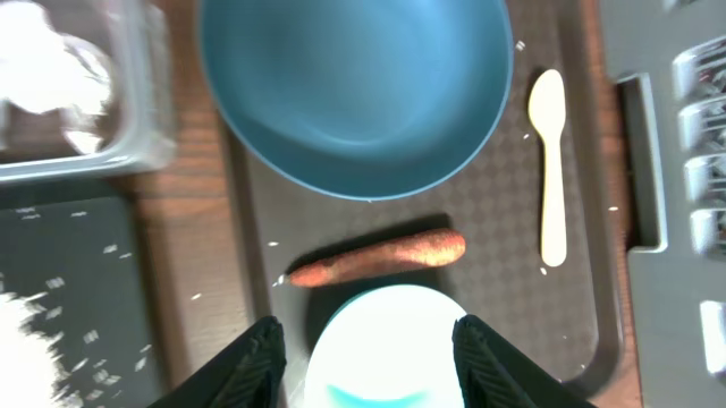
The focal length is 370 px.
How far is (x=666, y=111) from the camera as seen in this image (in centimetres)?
28.7

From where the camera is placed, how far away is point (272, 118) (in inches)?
10.10

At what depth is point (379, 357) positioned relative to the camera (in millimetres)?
277

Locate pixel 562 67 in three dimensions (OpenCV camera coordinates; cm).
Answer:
(17.0, -11.9, 31.7)

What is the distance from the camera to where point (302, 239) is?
26.6 cm

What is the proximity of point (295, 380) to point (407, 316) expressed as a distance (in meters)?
0.094

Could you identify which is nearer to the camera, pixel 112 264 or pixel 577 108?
pixel 112 264

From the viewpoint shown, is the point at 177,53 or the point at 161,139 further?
the point at 177,53

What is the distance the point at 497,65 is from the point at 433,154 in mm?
76

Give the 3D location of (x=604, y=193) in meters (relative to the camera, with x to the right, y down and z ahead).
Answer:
(0.212, -0.010, 0.326)

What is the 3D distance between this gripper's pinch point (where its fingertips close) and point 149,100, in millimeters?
139

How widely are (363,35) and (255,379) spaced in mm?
261

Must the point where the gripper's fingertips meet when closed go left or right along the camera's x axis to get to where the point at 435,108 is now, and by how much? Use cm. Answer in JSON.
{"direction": "right", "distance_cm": 5.4}

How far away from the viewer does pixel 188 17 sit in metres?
0.251

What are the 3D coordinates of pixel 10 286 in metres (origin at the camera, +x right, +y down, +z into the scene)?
(-0.219, 0.050, 0.225)

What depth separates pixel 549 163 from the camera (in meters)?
0.304

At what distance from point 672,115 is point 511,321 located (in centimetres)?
20.5

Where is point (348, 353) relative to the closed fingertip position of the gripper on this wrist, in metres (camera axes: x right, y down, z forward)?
(-0.012, 0.075, 0.174)

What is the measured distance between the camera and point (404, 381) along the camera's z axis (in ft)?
0.923

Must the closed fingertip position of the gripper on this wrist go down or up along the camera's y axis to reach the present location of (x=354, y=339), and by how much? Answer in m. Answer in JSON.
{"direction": "down", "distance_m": 0.065}

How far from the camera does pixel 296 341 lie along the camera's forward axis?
26.5 cm

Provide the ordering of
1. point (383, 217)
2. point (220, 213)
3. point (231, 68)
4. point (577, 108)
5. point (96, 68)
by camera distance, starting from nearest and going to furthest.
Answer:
point (96, 68) → point (231, 68) → point (220, 213) → point (383, 217) → point (577, 108)

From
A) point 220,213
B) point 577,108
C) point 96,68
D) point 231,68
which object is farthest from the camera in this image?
point 577,108

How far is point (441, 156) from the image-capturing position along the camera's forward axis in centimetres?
26.1

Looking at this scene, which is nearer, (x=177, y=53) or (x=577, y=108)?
(x=177, y=53)

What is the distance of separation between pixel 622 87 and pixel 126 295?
1.415 ft

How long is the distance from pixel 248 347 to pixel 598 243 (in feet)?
1.102
